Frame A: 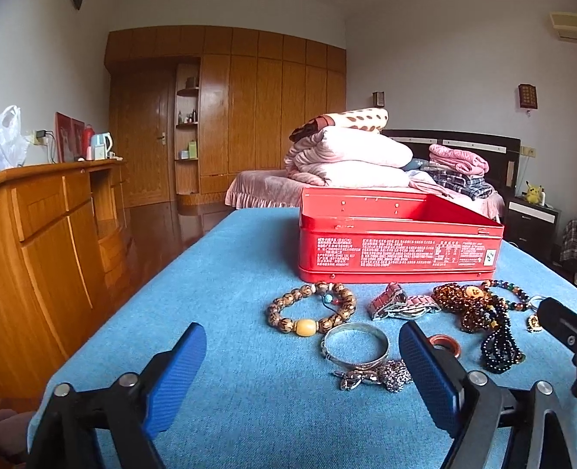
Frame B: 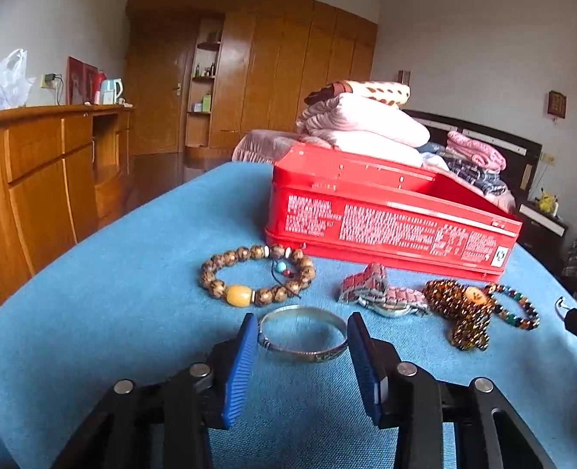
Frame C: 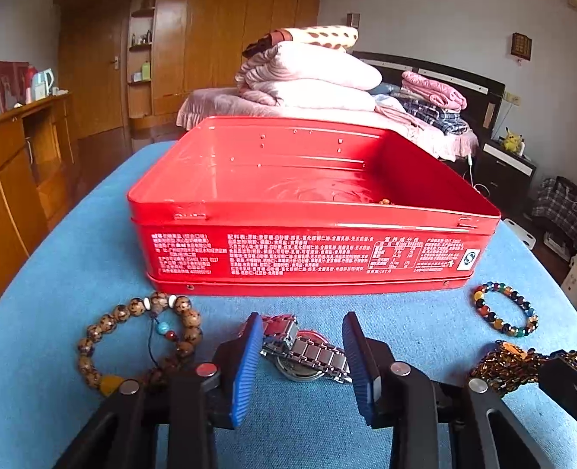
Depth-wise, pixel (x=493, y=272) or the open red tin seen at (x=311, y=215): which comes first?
open red tin seen at (x=311, y=215)

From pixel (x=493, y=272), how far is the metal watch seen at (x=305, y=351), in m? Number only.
0.20

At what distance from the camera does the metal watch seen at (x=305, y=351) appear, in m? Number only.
0.12

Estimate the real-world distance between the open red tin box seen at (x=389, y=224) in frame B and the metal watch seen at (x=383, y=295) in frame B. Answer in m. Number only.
0.06

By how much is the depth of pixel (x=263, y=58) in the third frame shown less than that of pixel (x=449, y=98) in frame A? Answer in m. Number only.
1.25

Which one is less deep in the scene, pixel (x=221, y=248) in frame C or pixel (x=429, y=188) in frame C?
pixel (x=221, y=248) in frame C

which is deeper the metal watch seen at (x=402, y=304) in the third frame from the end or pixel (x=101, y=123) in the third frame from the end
pixel (x=101, y=123) in the third frame from the end

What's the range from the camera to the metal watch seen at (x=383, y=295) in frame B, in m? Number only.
0.16

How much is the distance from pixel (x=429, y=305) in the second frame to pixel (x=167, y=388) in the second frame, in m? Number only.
0.17

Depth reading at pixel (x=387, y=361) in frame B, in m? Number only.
0.07

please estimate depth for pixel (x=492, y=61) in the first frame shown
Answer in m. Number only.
1.68

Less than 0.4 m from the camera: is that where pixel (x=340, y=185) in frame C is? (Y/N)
Y.

